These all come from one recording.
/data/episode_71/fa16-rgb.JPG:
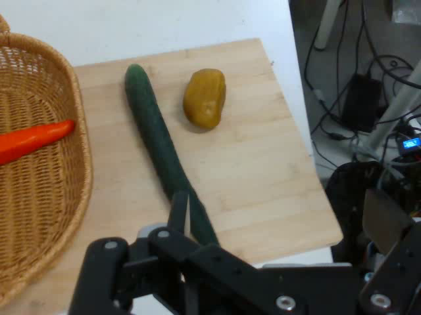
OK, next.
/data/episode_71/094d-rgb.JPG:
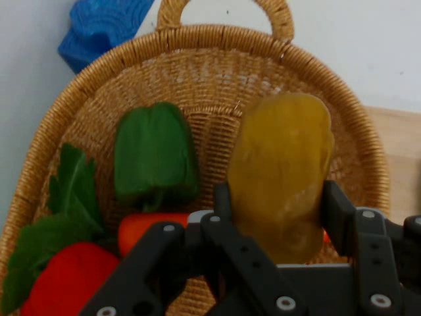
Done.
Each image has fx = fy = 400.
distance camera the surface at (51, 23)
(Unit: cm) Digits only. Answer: 53.9
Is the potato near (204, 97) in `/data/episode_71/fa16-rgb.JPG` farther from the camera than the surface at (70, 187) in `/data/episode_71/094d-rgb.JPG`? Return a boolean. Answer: true
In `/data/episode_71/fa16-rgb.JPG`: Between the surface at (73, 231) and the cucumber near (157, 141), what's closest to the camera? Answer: surface at (73, 231)
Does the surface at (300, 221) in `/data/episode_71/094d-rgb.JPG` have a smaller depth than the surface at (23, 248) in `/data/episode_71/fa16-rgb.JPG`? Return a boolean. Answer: true
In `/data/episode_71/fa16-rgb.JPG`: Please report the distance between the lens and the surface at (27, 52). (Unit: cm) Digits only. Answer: 56.1
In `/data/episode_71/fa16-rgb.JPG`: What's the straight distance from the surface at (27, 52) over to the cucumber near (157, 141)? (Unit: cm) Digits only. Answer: 22.7
